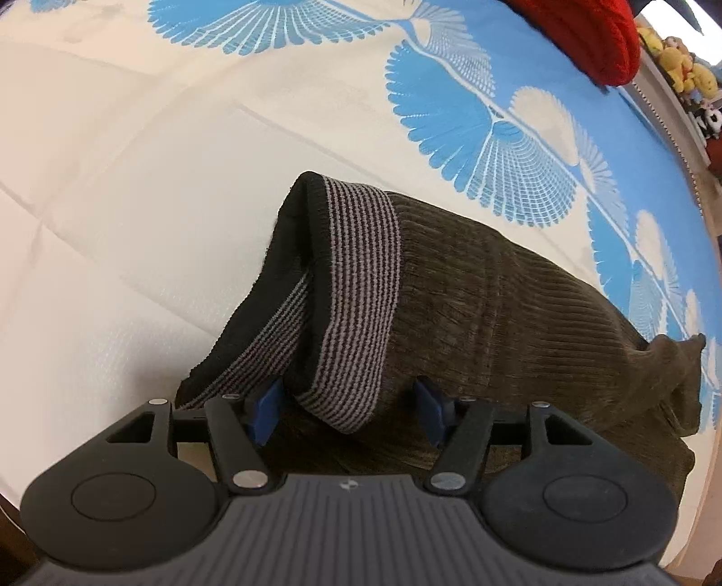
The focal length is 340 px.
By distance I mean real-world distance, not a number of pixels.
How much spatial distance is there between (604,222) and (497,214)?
22.5 centimetres

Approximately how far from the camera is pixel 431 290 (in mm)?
144

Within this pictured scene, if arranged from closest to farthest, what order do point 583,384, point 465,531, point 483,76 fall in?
point 465,531, point 583,384, point 483,76

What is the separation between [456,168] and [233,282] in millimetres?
208

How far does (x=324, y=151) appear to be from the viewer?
0.748 feet

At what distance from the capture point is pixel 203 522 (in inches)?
1.76

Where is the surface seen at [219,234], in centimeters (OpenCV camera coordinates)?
(-8.3, -4.1, 19.4)

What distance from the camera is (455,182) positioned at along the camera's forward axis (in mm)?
265

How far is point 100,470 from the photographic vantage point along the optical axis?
50mm

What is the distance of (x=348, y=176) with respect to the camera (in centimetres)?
23.0

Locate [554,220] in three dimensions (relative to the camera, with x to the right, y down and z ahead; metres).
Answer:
(0.215, -0.087, 0.308)

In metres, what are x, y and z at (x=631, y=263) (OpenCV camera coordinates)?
(0.408, -0.055, 0.366)

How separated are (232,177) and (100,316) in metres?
0.124

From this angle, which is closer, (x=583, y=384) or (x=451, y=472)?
(x=451, y=472)

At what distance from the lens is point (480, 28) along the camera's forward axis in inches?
14.02

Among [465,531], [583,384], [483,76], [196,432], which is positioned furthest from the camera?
[483,76]

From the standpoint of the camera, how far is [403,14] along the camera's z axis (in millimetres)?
301

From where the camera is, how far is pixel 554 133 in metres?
0.351

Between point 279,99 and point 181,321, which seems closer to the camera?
point 181,321

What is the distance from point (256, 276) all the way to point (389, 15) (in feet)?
1.164

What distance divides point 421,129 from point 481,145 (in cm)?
6.9

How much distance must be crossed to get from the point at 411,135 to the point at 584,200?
0.853 feet

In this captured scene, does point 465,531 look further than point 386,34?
No
